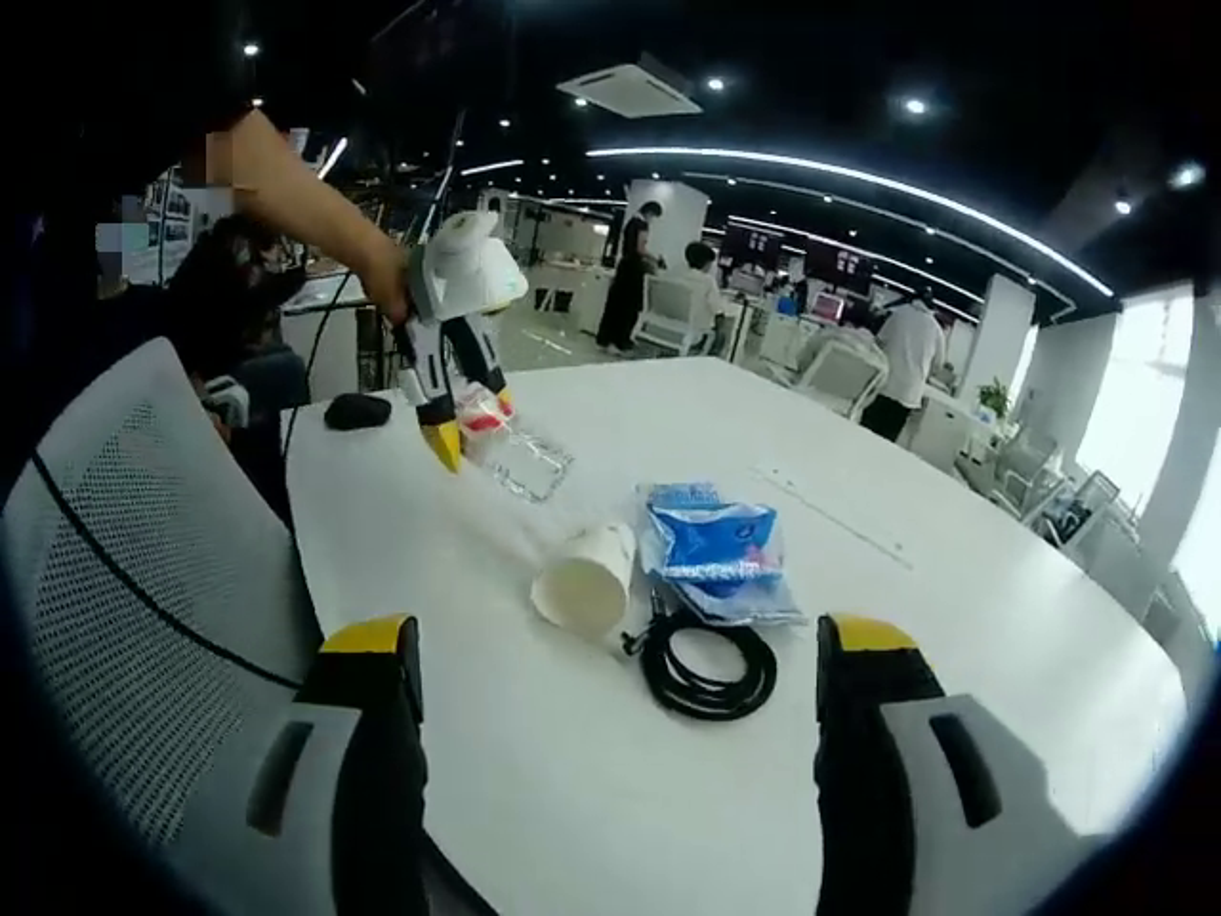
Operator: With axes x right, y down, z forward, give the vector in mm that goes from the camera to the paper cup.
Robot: -23, 89, 263
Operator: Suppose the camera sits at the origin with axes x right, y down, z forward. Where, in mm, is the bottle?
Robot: -77, 4, 313
